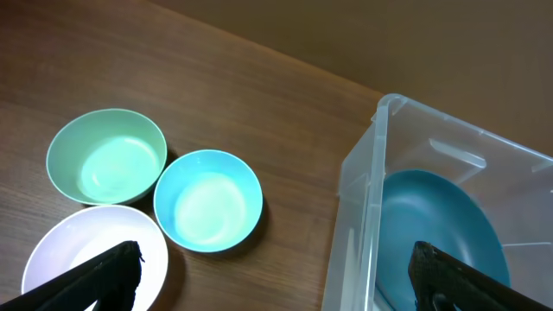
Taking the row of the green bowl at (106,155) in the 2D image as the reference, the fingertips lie below it.
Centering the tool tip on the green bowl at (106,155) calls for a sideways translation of 8.6 inches left.
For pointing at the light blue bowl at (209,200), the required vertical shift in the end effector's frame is down.
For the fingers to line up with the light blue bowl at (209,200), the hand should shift 3.4 inches left.
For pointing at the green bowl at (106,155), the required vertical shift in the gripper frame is down.
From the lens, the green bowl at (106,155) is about 14.0 inches away.
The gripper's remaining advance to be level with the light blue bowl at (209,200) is 9.0 inches.
